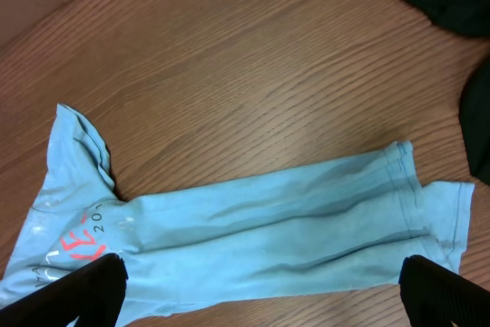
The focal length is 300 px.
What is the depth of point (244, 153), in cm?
40.3
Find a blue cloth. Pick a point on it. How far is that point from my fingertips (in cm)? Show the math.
Where the fingertips would meet: at (261, 270), depth ≈ 9.5 cm
Blue cloth: at (308, 230), depth ≈ 39.3 cm
Forward = object depth - fingertip depth = 39.3 - 9.5 = 29.8 cm
Right of the fingertips ≈ 6.1 cm
Down from the fingertips ≈ 5.6 cm
Distance = √(forward² + right² + down²) = √(29.8² + 6.1² + 5.6²) = 30.9 cm
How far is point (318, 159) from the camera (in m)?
0.389
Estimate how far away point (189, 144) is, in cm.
41.4
